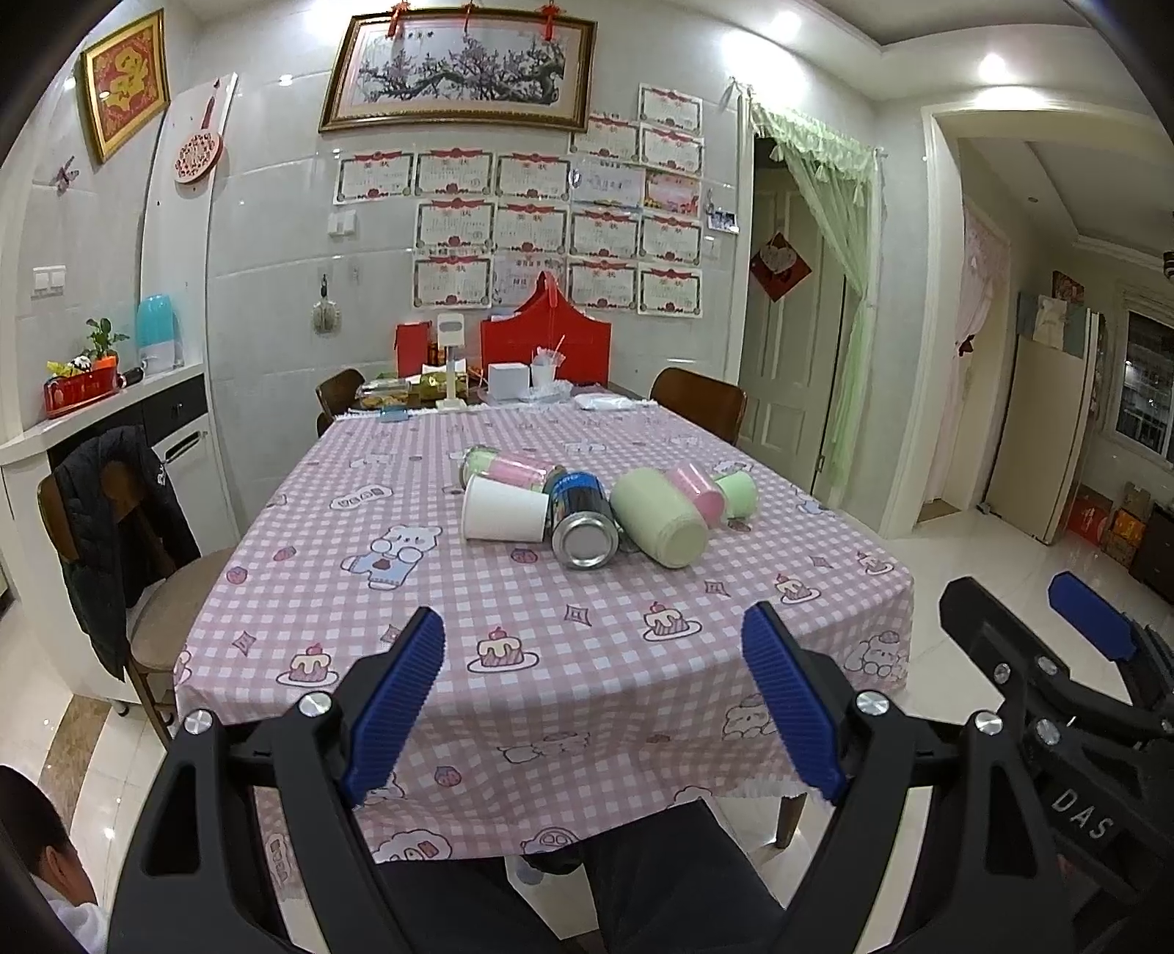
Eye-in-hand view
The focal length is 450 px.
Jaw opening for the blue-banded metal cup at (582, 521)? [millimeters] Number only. 60
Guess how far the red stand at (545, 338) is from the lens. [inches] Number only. 53.2
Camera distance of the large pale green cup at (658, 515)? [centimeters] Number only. 44.9
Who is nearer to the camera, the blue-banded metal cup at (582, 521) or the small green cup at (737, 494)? blue-banded metal cup
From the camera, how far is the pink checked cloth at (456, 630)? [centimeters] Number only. 35.2
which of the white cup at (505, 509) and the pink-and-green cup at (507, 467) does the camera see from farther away pink-and-green cup
